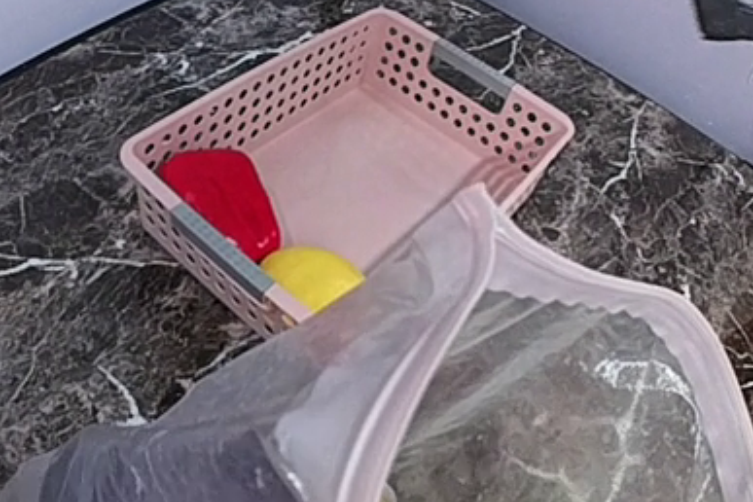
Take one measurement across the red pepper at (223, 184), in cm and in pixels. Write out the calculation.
Actual size ≈ 8.4 cm
Edge pixels: (188, 152), (279, 237)
Size in pixels = √((279 - 188)² + (237 - 152)²) = 125 px
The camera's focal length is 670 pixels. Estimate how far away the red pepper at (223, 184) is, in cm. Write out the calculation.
Depth = focal length · actual size / size in pixels = 670 · 8.4 / 125 = 45.0 cm
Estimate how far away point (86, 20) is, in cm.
64.1
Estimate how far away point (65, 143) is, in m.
0.521
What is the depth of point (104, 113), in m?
0.550
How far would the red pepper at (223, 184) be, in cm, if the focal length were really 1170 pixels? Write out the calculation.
Depth = focal length · actual size / size in pixels = 1170 · 8.4 / 125 = 78.6 cm
